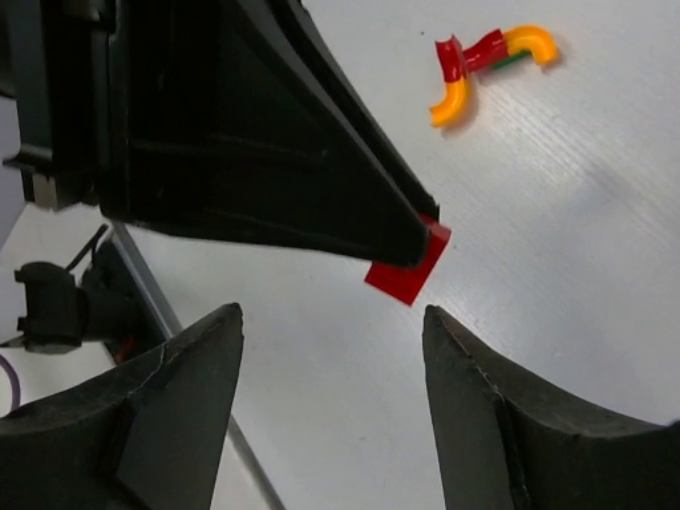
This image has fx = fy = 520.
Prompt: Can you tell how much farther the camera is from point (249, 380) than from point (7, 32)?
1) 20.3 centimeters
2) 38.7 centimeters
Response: 2

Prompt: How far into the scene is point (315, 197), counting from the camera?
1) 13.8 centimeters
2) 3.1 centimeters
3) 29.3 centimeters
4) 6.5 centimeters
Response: 1

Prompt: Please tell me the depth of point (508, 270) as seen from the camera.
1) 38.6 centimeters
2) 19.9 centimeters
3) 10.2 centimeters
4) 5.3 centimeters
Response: 1

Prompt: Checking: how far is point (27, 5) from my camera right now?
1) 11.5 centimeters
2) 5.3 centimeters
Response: 1

